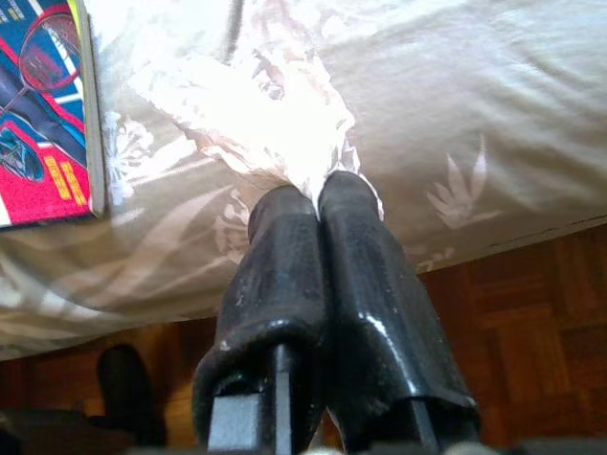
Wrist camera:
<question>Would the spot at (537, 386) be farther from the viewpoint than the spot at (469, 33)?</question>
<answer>yes</answer>
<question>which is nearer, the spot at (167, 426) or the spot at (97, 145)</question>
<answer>spot at (97, 145)</answer>
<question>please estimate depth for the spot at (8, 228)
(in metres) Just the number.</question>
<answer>0.245</answer>
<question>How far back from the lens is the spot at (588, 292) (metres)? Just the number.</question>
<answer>0.687</answer>
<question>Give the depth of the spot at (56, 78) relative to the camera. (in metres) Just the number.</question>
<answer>0.249</answer>
